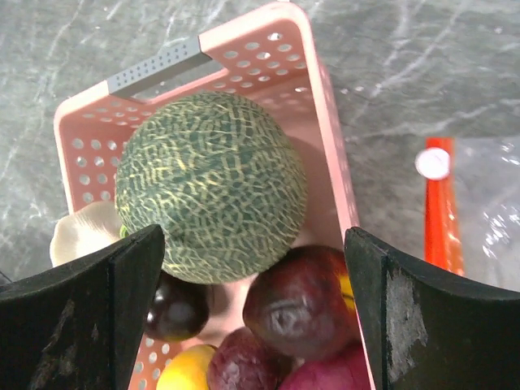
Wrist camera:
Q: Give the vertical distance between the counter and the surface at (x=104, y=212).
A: 8.8 cm
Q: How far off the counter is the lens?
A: 24.3 cm
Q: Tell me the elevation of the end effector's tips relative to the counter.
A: 11.0 cm
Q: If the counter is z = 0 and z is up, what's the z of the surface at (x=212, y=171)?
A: 11.5 cm
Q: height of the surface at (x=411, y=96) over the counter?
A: 0.0 cm
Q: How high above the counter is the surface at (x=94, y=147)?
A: 5.7 cm
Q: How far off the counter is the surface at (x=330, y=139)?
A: 8.3 cm
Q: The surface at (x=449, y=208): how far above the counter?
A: 5.8 cm
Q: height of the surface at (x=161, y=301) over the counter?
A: 6.5 cm
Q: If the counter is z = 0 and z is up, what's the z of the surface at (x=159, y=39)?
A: 0.0 cm
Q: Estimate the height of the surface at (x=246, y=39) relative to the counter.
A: 7.8 cm
